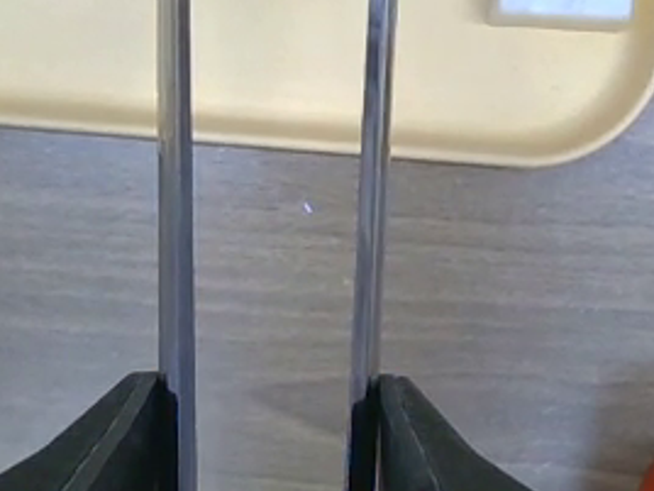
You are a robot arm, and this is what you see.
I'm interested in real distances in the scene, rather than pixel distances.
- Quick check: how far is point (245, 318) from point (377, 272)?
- 3.9 cm.
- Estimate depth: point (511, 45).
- 25.7 cm.
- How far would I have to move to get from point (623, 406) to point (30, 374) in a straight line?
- 16.8 cm.
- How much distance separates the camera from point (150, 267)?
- 26.7 cm.
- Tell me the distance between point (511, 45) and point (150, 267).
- 11.5 cm.
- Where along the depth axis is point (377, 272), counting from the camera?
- 26.4 cm.
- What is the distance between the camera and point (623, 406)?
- 26.8 cm.
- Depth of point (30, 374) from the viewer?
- 27.1 cm.
